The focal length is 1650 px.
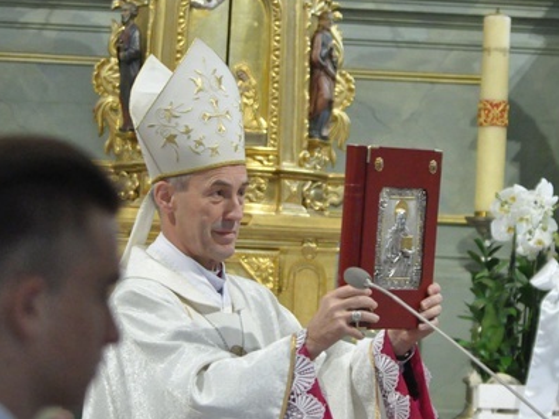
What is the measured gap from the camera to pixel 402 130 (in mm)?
8273

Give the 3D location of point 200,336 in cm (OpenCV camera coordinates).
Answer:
(-21, 34, 447)

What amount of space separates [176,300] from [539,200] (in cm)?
240

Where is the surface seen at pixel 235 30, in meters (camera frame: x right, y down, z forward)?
(-0.18, -0.72, 6.62)

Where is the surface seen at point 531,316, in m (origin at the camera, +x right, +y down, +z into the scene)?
(1.00, 0.42, 6.52)

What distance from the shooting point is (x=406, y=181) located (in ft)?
14.0

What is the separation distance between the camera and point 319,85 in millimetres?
6594

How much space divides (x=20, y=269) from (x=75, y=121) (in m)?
6.60

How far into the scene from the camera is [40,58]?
8.26 metres

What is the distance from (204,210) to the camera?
465 cm

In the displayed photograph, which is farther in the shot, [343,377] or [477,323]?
[477,323]

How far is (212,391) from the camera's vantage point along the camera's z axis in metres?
4.28

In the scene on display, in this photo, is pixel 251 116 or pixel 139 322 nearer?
pixel 139 322

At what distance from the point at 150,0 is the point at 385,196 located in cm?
268

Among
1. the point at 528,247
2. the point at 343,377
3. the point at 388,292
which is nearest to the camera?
the point at 388,292

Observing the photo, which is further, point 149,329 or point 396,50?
point 396,50

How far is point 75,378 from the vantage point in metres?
1.71

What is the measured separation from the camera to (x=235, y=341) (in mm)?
4652

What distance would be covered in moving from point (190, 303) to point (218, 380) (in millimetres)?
383

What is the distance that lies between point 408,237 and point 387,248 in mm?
63

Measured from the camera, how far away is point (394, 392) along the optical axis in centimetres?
458

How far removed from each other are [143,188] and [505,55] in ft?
6.44

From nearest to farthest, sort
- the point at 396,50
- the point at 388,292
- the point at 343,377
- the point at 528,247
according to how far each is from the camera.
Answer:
the point at 388,292
the point at 343,377
the point at 528,247
the point at 396,50
